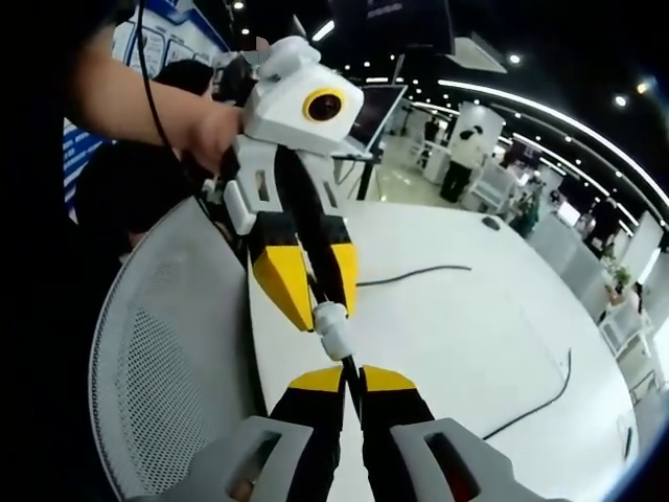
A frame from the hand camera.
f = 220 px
Say the depth of pixel (446, 309). I need it in centimeters.
=> 39.1 cm
Say the depth of pixel (510, 120). I need it in centimeters.
=> 358.2 cm
Say the depth of pixel (461, 265). I need it in centimeters.
=> 52.3 cm
Say the depth of pixel (402, 293). I need it in centimeters.
=> 40.3 cm
Say the depth of pixel (418, 103). I need it in centimeters.
=> 469.8 cm
Say the depth of pixel (414, 349). I need it in centimeters.
=> 31.0 cm
